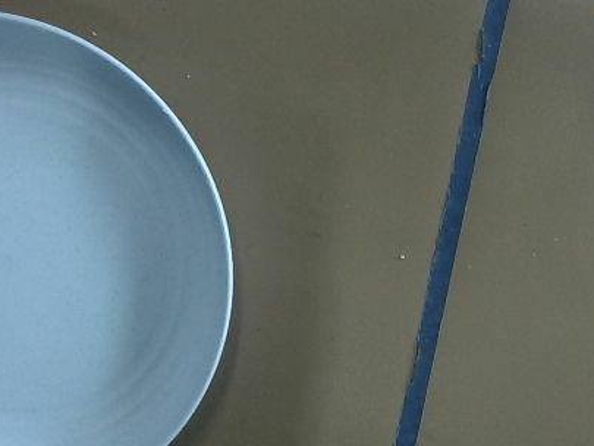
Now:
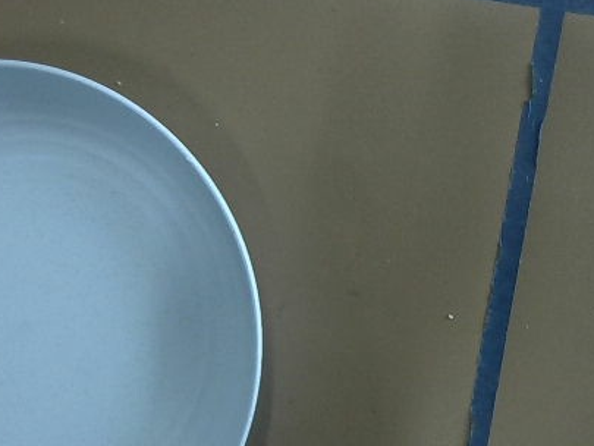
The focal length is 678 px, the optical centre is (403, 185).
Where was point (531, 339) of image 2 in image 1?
[473, 277]
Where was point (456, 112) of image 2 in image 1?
[413, 72]
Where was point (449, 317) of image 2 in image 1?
[401, 257]
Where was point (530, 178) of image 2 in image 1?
[477, 134]
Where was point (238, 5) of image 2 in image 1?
out of view
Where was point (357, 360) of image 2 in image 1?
[317, 294]
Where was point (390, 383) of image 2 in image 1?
[347, 314]
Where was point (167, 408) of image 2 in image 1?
[144, 335]
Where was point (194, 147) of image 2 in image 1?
[167, 97]
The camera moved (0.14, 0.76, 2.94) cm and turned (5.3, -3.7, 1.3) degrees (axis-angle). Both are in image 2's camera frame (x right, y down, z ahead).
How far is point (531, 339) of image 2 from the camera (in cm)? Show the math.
In image 1: (473, 277)
Lens distortion: small
Without the rotation = (473, 277) rotated by (-5.3, 3.7, -1.3) degrees = (522, 341)
Disparity in x = 522 − 531 = -9 px, too small to triangulate
Estimated depth ≈ 28.6 cm
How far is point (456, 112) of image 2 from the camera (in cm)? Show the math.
In image 1: (413, 72)
Lens distortion: small
Without the rotation = (413, 72) rotated by (-5.3, 3.7, -1.3) degrees = (455, 135)
Disparity in y = 135 − 112 = 23 px
Pixels from centre = 135 − 185 = -50 px
Depth = (focal length × move down − pixels from centre × move ahead) ÷ disparity = (678 × 0.76 − (-50) × 2.94) ÷ 23 = (515.28 − (-147)) ÷ 23 = 662.28 ÷ 23 = 28.8 cm
